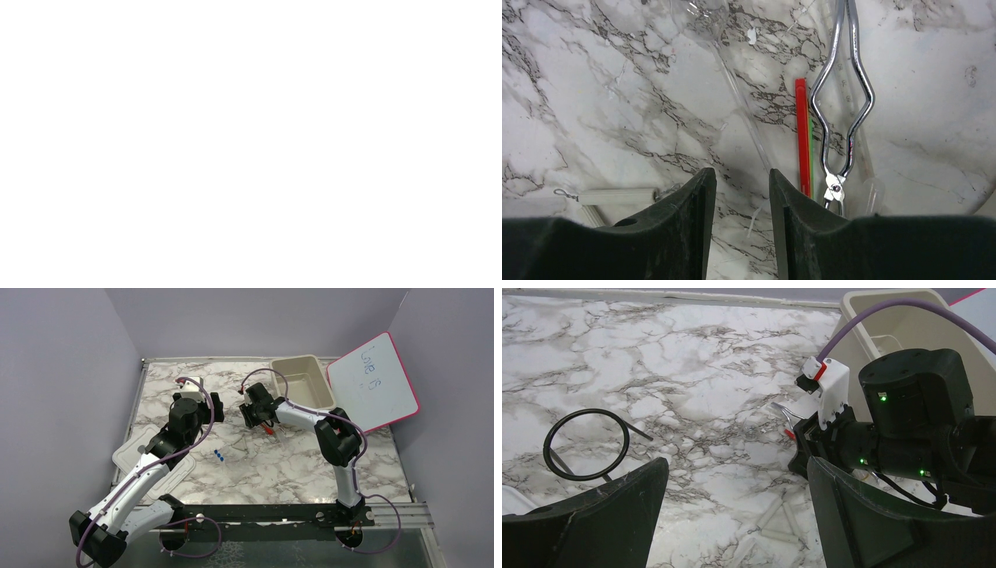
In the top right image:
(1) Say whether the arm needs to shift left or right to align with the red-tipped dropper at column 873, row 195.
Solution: right
